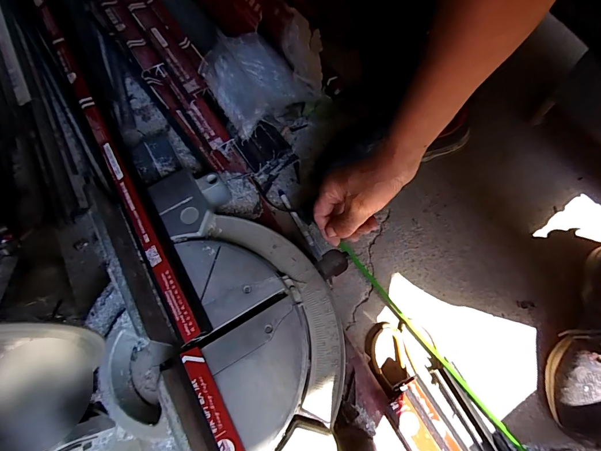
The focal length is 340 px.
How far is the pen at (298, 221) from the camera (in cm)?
57.1
